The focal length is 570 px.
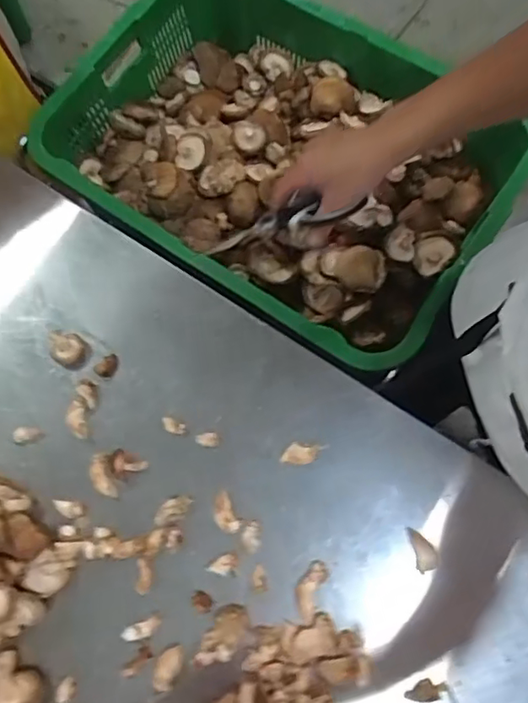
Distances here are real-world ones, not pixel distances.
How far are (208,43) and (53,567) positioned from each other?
0.864 m

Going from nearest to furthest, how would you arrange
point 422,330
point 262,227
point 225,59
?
point 262,227 < point 422,330 < point 225,59

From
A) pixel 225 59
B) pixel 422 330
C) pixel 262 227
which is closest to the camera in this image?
pixel 262 227

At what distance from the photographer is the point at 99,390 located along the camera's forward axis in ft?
2.174

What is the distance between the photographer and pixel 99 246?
28.13 inches

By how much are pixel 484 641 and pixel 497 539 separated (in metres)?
0.119

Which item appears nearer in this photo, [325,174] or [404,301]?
[325,174]

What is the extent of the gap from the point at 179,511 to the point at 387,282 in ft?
1.410

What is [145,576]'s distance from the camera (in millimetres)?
606

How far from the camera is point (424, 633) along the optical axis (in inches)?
24.50

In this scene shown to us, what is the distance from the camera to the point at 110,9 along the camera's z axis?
1.596 m

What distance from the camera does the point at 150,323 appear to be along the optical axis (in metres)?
0.692

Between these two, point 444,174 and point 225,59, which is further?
point 225,59

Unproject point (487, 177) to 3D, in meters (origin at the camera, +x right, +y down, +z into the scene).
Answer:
(0.350, -0.274, 0.895)

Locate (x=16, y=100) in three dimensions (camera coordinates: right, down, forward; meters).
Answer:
(-0.361, -0.366, 0.817)

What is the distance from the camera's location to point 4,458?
0.645 m

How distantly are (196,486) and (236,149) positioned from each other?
500mm

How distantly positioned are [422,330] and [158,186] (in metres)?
0.420

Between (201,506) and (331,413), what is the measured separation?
0.176 meters

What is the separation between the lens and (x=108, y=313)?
0.694m

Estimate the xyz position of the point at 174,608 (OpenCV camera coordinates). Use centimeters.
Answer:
(-9.3, 26.4, 60.2)

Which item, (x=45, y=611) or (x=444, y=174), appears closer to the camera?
(x=45, y=611)

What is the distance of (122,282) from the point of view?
704 millimetres
